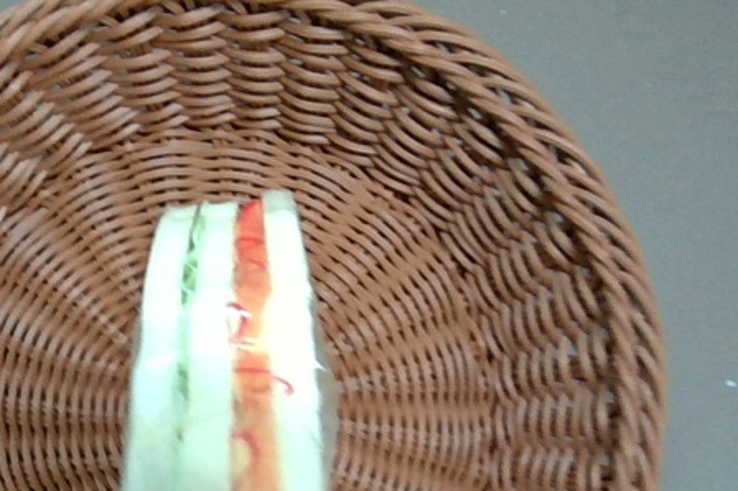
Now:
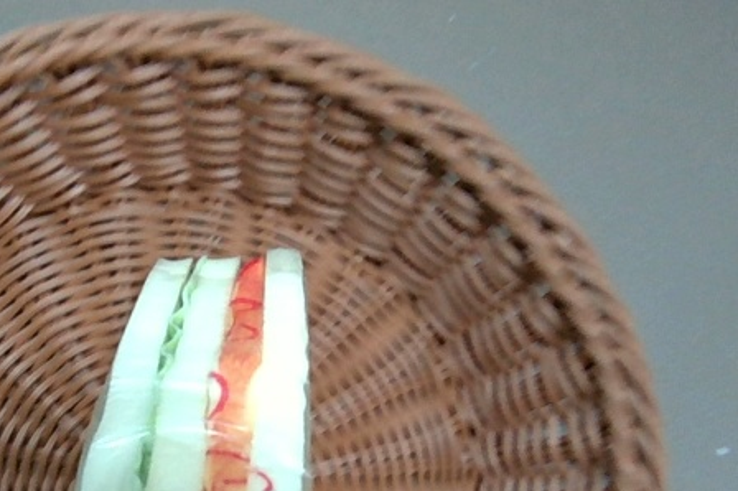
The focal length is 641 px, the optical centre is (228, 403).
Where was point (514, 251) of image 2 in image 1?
[532, 182]
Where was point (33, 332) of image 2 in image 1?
[90, 257]
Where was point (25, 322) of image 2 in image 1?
[82, 248]
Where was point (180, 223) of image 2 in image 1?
[224, 159]
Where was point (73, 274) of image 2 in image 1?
[126, 205]
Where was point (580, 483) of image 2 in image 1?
[586, 399]
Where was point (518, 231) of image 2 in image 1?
[535, 163]
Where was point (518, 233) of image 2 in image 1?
[535, 165]
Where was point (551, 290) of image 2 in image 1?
[564, 219]
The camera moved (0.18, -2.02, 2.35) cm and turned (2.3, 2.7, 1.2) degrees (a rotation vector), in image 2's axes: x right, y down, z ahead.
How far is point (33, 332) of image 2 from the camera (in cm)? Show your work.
Match in image 1: (90, 257)
Lens distortion: small
With the camera's turn undone = (90, 257) rotated by (-2.3, -2.7, -1.2) degrees = (57, 286)
Parallax in y = 286 - 332 = -46 px
Pixels from centre = 286 - 403 = -117 px
Depth = (focal length * move down - pixels from centre * move ahead) / parallax = (641 * (-2.02) - (-117) * 2.35) / (-46) = (-1294.82 - (-274.95)) / (-46) = -1019.87 / (-46) = 22.2 cm
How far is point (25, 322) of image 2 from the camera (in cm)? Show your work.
Match in image 1: (82, 248)
Lens distortion: small
With the camera's turn undone = (82, 248) rotated by (-2.3, -2.7, -1.2) degrees = (48, 277)
Parallax in y = 277 - 322 = -45 px
Pixels from centre = 277 - 403 = -126 px
Depth = (focal length * move down - pixels from centre * move ahead) / parallax = (641 * (-2.02) - (-126) * 2.35) / (-45) = (-1294.82 - (-296.1)) / (-45) = -998.72 / (-45) = 22.2 cm
